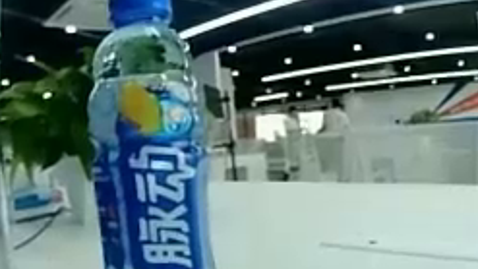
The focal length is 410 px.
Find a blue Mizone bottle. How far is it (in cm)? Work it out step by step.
Pixel: (148, 128)
Opposite edges: (96, 163), (206, 154)
Apparent span = √((206 − 96)² + (163 − 154)²) = 110 px
Real span ≈ 6.3 cm
Depth = focal length × real span ÷ apparent span = 410 × 6.3 ÷ 110 = 23.5 cm
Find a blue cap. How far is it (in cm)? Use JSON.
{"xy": [134, 6], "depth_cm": 22.7}
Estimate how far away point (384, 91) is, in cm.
487.7
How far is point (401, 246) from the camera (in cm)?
40.7
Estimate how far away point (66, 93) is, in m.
0.63
